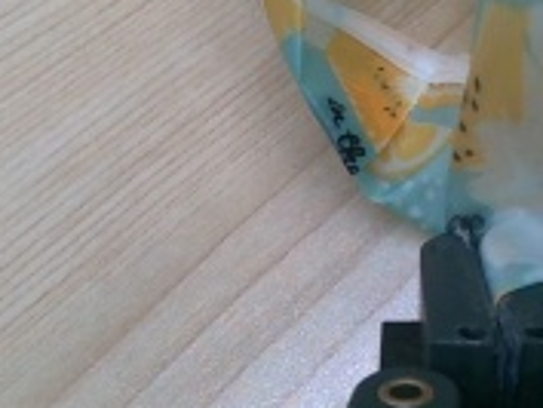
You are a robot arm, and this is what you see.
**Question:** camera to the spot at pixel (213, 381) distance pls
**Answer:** 0.120 metres

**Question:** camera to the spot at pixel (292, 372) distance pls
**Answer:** 0.117 metres

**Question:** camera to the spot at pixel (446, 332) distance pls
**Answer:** 0.075 metres

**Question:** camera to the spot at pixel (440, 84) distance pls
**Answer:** 0.114 metres

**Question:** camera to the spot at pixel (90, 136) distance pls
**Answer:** 0.147 metres

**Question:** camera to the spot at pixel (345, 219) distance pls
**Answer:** 0.124 metres

